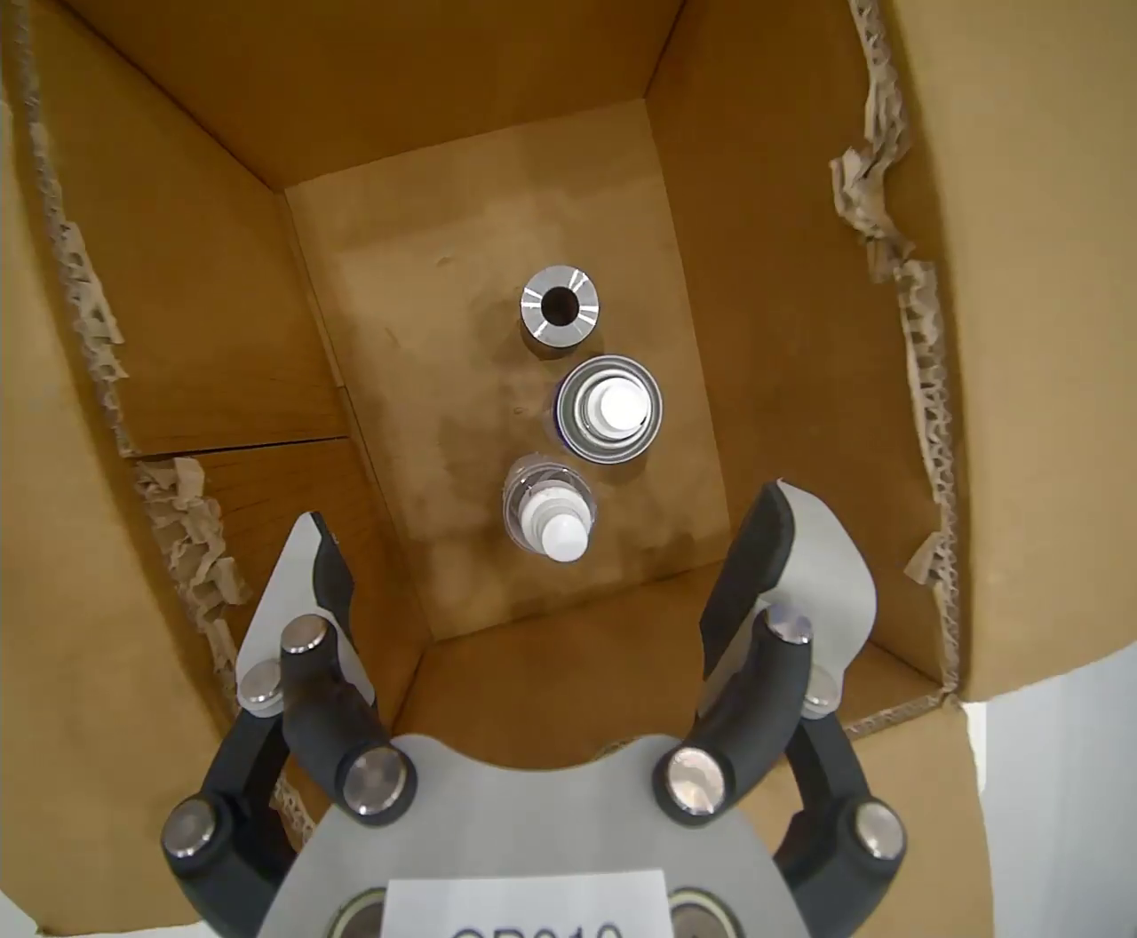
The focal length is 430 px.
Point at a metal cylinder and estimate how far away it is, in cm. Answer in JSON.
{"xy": [558, 298], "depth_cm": 21.5}
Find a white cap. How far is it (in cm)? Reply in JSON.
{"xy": [617, 405], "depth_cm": 16.4}
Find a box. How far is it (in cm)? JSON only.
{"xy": [298, 242], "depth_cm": 24.6}
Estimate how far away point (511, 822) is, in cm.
6.2
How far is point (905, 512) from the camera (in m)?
0.153
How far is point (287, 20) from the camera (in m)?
0.140
